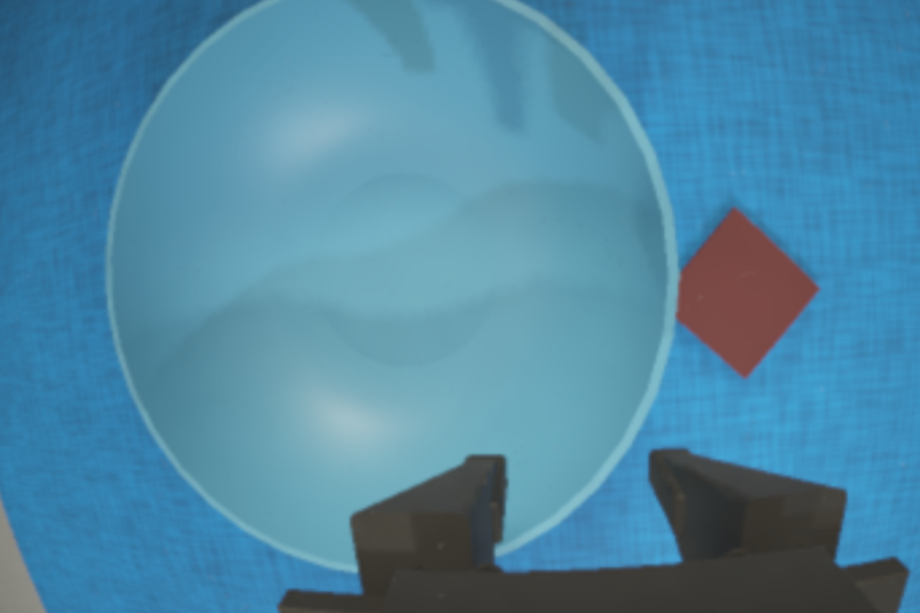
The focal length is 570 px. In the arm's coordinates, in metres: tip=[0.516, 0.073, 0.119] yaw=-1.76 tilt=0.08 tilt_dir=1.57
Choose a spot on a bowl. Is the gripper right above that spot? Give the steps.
Bowl: pixel (391, 259)
Where the gripper would land: (577, 398)
Gap right in the image: about -0.075 m
Gap up in the image: about 0.050 m
Image right, in the arm's axes = (cos(yaw), sin(yaw)) = (cos(-1.76), sin(-1.76)) = (-0.188, -0.982)
Image up, in the arm's axes = (-sin(yaw), cos(yaw)) = (0.982, -0.188)
Move = gap right * image right + gap up * image up = -0.075 * (-0.188, -0.982) + 0.050 * (0.982, -0.188) = (0.063, 0.064) m
Goal = tip + move = (0.516, 0.073) + (0.063, 0.064) = (0.579, 0.137) m
Length of the move = sqrt(0.063^2 + 0.064^2) = 0.090 m
Lined up (within 0.02 m)? 0.090 >= 0.02, so no
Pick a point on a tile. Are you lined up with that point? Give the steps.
Tile: pixel (741, 294)
Where the gripper would land: (577, 398)
Gap right in the image: about 0.067 m
Gap up in the image: about 0.033 m
Image right, in the arm's axes = (cos(yaw), sin(yaw)) = (cos(-1.76), sin(-1.76)) = (-0.188, -0.982)
Image up, in the arm's axes = (-sin(yaw), cos(yaw)) = (0.982, -0.188)
Move = gap right * image right + gap up * image up = 0.067 * (-0.188, -0.982) + 0.033 * (0.982, -0.188) = (0.020, -0.072) m
Goal = tip + move = (0.516, 0.073) + (0.020, -0.072) = (0.536, 0.001) m
Length of the move = sqrt(0.020^2 + (-0.072)^2) = 0.075 m
Lined up (within 0.02 m)? 0.075 >= 0.02, so no
